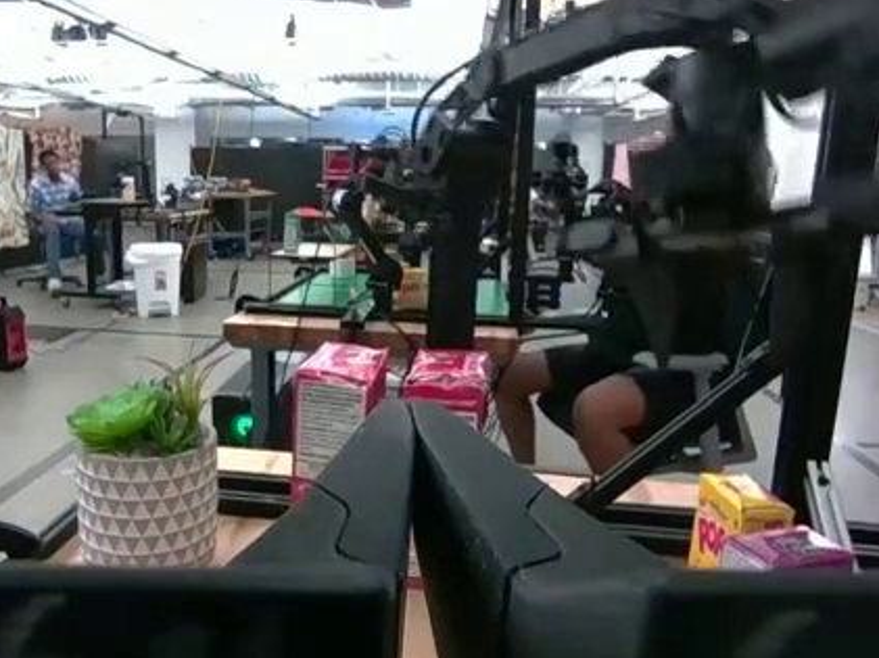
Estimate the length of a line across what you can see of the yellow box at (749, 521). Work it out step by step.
Physical size ≈ 8.1 cm
Opposite edges: (696, 521), (792, 521)
Apparent size = 792 - 696 = 96 px
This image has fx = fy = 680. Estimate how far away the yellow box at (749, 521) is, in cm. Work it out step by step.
Distance = focal length · physical size / apparent size = 680 · 8.1 / 96 = 57.4 cm
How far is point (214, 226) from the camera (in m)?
5.979
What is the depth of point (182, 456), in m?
0.618
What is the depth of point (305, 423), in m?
0.368
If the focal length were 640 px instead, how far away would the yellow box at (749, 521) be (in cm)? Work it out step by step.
Distance = focal length · physical size / apparent size = 640 · 8.1 / 96 = 54.0 cm
